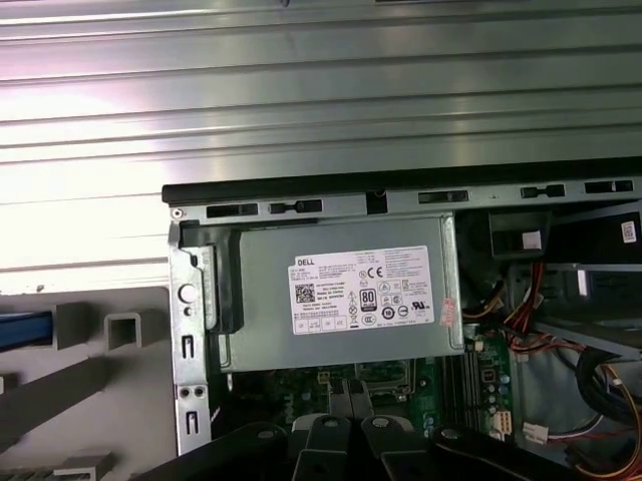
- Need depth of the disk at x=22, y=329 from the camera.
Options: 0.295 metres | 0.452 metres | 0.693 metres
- 0.295 metres
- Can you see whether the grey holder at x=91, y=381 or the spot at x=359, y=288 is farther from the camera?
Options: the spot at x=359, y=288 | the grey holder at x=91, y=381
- the grey holder at x=91, y=381
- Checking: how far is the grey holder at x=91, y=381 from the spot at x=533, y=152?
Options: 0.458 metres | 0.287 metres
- 0.458 metres
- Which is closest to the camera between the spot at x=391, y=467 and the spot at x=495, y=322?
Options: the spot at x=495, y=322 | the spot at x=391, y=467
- the spot at x=391, y=467
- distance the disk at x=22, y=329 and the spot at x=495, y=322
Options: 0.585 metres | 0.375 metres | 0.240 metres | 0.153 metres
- 0.375 metres
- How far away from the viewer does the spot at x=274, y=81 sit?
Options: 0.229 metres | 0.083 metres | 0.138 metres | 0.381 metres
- 0.381 metres
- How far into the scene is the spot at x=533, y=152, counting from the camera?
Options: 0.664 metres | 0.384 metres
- 0.384 metres
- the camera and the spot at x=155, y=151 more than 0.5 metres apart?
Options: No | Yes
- No
